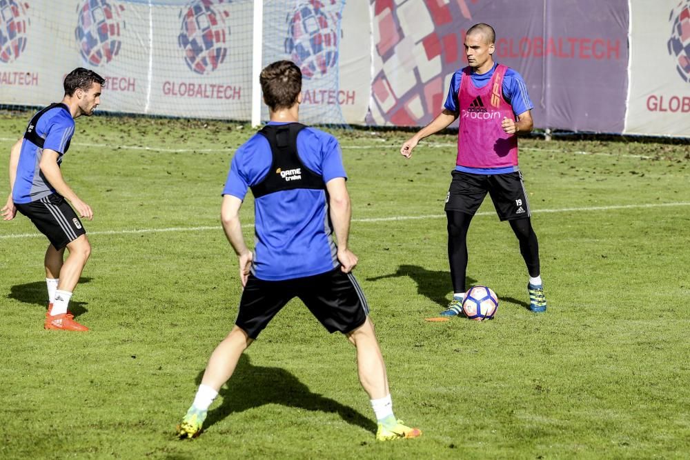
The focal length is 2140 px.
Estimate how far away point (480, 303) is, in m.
17.80
